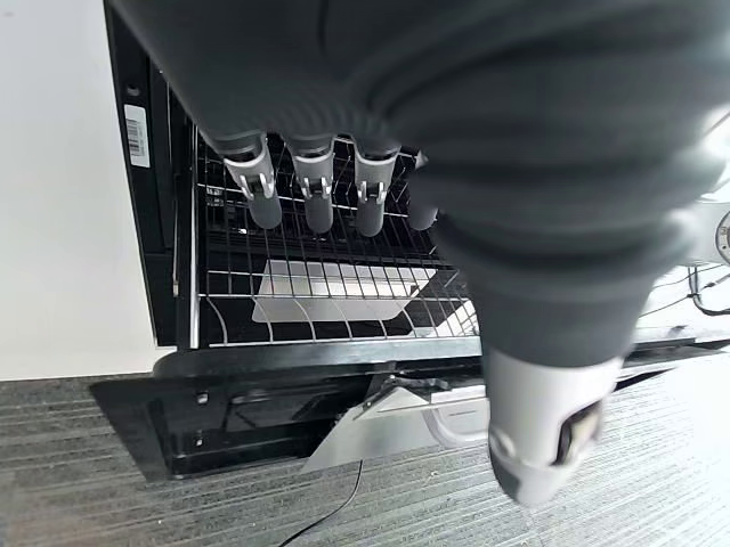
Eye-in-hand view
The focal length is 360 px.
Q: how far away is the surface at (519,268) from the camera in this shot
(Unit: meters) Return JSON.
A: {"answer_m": 0.060}
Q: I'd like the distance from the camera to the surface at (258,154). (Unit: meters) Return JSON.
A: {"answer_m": 0.128}
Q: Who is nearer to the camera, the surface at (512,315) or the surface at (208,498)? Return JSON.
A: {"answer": "surface at (512,315)"}
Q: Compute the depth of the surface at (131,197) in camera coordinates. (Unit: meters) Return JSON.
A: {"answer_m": 0.389}
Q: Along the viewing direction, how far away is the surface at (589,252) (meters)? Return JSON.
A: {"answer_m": 0.057}
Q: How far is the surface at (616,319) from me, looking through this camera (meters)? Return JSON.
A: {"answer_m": 0.064}
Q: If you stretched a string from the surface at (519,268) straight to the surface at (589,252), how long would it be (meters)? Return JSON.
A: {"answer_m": 0.010}
